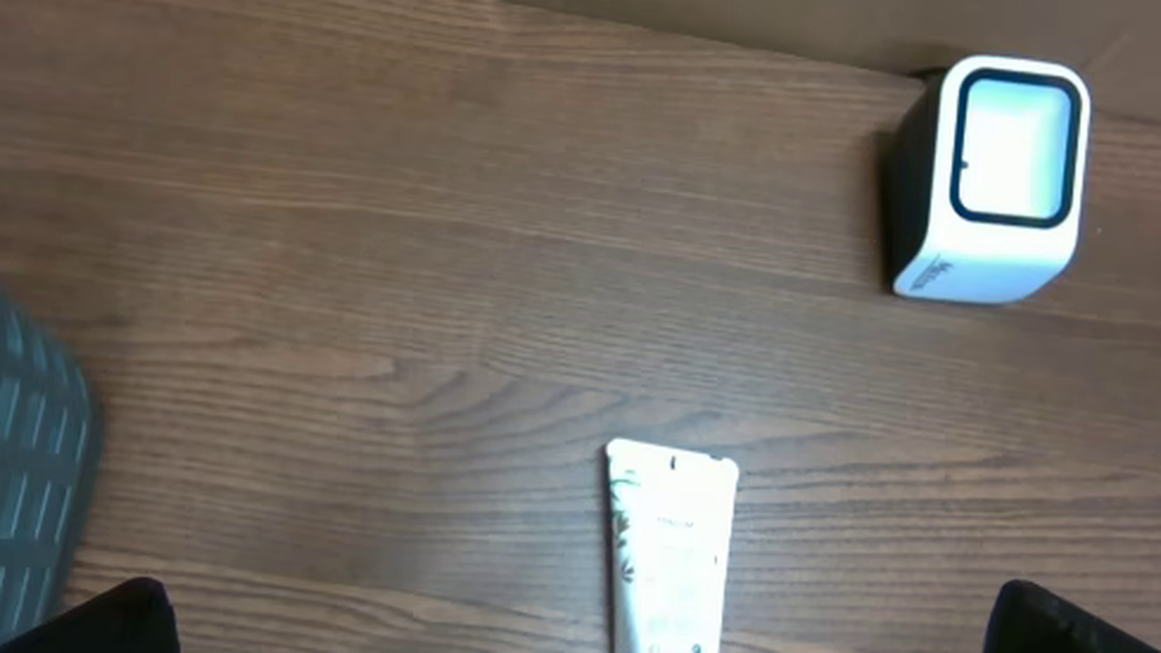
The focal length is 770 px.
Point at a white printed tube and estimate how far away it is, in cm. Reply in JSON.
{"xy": [673, 483], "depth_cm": 42.0}
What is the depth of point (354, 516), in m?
0.408
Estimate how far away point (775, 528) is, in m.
0.430
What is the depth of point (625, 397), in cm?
44.3
